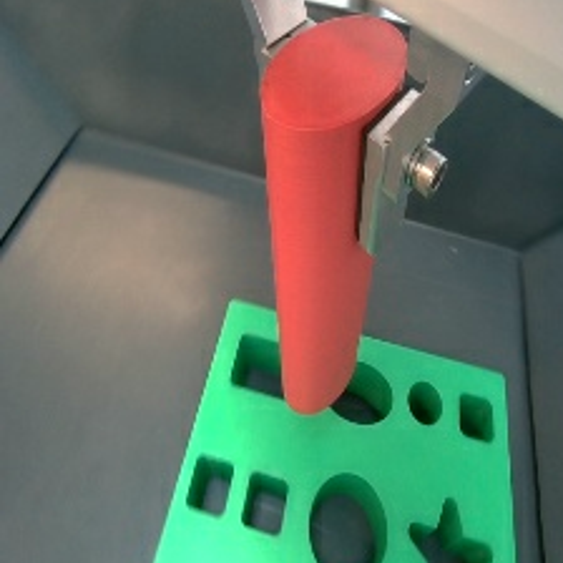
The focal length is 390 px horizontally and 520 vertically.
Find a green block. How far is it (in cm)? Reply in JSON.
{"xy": [433, 453], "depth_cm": 28.5}
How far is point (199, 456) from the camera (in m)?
0.28
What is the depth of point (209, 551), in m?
0.25
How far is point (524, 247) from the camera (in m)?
0.43
